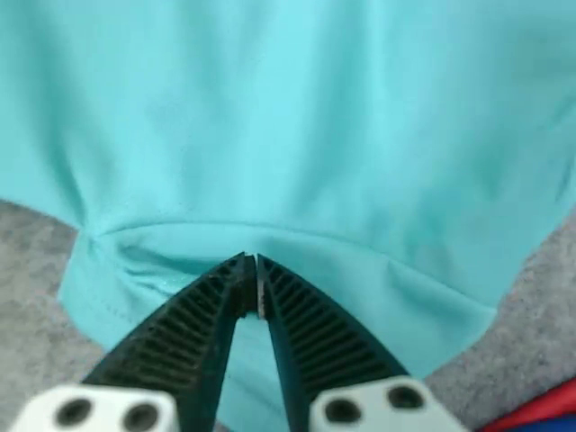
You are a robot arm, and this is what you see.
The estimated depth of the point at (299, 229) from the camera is 14.1 centimeters.
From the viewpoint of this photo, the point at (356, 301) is 14.5 centimeters away.
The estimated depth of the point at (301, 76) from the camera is 13.1 centimeters.
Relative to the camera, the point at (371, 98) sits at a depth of 13.5 centimeters.
